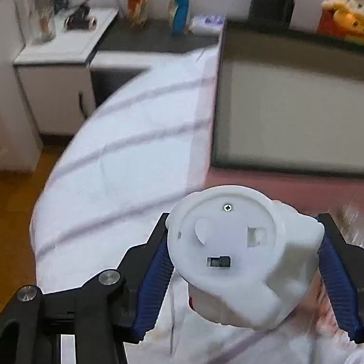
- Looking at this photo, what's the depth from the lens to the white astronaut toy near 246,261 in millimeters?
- Roughly 85 millimetres
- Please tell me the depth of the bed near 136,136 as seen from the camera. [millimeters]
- Roughly 281 millimetres
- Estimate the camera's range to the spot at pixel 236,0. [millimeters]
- Roughly 990 millimetres
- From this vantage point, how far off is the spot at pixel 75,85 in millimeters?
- Roughly 939 millimetres
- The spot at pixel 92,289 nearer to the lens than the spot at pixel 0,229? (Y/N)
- Y
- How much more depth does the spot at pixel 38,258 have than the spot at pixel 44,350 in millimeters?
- Roughly 153 millimetres
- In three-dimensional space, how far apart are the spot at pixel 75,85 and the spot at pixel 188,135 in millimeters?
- Roughly 805 millimetres
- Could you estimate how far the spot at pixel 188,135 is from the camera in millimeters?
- Roughly 285 millimetres
